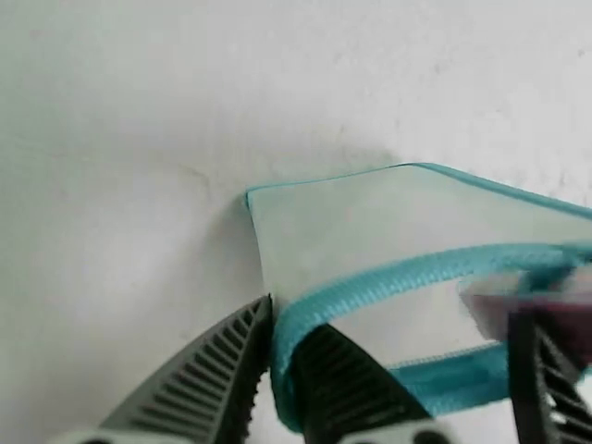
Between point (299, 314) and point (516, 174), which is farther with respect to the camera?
point (516, 174)

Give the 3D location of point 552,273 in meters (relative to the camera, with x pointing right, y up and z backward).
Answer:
(0.079, -0.016, -0.129)

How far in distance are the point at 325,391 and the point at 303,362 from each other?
0.041ft

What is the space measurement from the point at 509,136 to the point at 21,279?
36.4cm

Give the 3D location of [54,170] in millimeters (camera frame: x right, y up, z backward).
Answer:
(-177, 37, -307)

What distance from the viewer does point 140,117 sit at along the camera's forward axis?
12.20 inches

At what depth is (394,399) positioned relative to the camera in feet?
0.293

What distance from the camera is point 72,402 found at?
0.957 feet

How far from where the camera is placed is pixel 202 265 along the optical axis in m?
0.298

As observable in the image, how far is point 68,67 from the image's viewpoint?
31.4 cm

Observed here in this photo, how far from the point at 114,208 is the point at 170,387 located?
23.9 centimetres

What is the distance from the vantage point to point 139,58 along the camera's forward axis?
31.4 centimetres

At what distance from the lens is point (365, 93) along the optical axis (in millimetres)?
306

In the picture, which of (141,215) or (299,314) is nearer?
(299,314)

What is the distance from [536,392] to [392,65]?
262mm

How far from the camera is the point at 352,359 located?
0.104m
